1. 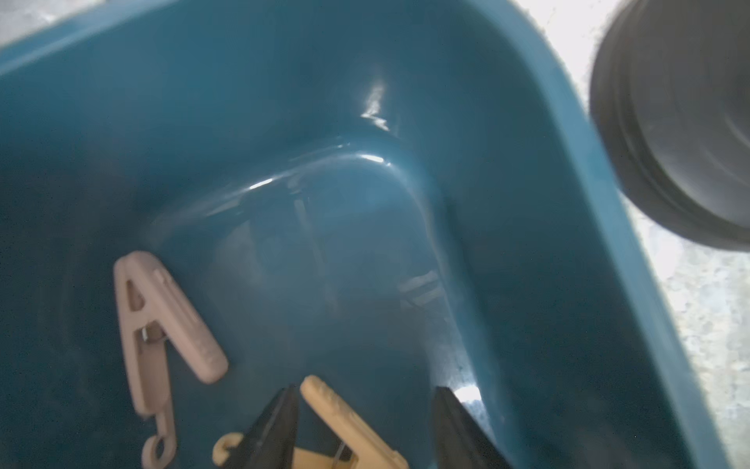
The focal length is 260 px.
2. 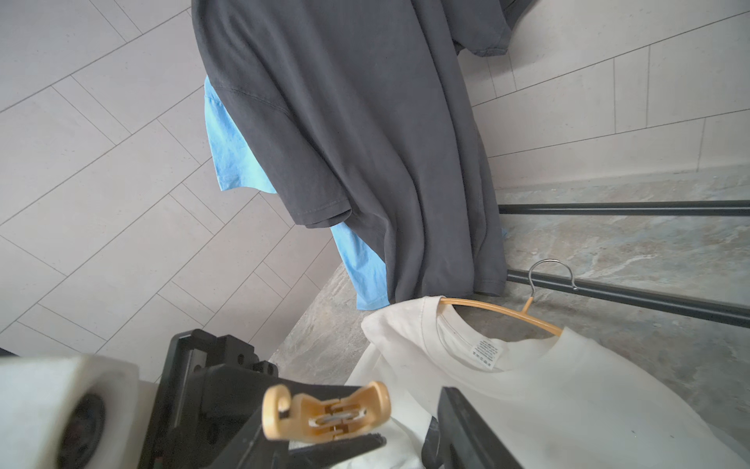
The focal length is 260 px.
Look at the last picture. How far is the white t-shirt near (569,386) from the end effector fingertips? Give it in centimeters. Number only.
25.5
